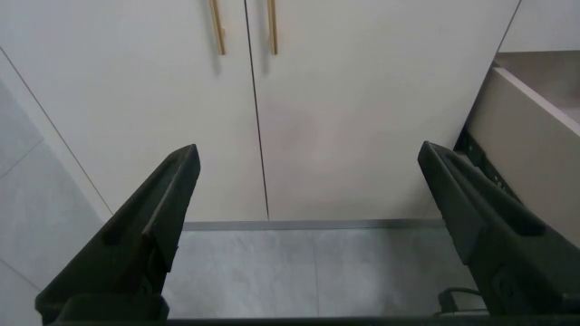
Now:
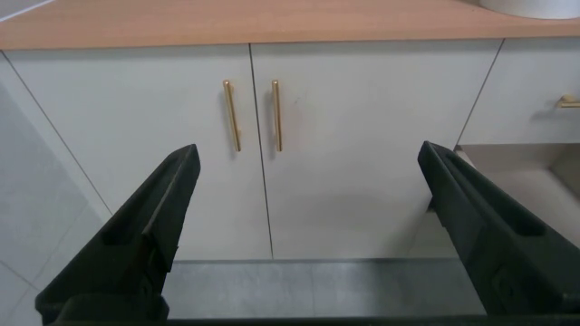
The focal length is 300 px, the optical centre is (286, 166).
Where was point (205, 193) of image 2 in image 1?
[185, 125]
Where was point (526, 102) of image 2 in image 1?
out of view
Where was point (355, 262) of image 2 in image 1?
[363, 227]
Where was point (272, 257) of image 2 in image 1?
[268, 219]
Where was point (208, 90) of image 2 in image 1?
out of view
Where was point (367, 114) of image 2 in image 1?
[385, 3]
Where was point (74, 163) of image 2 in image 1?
[20, 79]
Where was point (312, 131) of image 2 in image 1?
[315, 30]
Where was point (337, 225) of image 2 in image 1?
[344, 173]
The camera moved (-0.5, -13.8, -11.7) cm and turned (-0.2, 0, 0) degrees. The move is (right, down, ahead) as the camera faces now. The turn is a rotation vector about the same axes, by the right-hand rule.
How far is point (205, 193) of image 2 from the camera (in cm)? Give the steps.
Match in image 1: (185, 125)
Lens distortion: small
With the camera's turn undone = (185, 125) rotated by (0.2, 0, 0) degrees = (185, 124)
Parallax in y = 124 − 193 = -69 px
Pixels from centre = 124 − 166 = -42 px
Depth = (focal length × move down − pixels from centre × move ahead) / parallax = (300 × (-13.8) − (-42) × (-11.7)) / (-69) = (-4140 − 491.4) / (-69) = -4631.4 / (-69) = 67.1 cm
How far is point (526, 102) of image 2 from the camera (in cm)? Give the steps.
Match in image 1: out of view, so can't triangulate
Depth ≈ 52.1 cm
